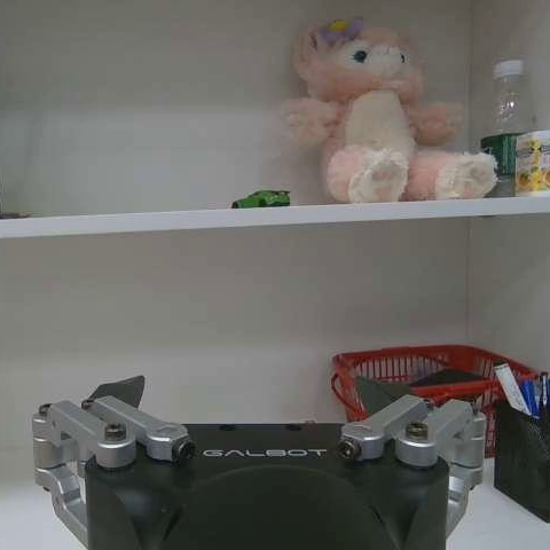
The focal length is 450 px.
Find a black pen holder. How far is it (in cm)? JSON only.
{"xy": [543, 460], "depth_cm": 48.6}
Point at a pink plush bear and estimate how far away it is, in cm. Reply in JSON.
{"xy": [377, 115], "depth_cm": 59.3}
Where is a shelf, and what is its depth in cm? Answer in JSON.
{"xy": [147, 219], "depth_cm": 45.4}
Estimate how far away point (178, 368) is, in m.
0.722
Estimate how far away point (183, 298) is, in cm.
71.1
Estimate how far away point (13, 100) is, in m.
0.652
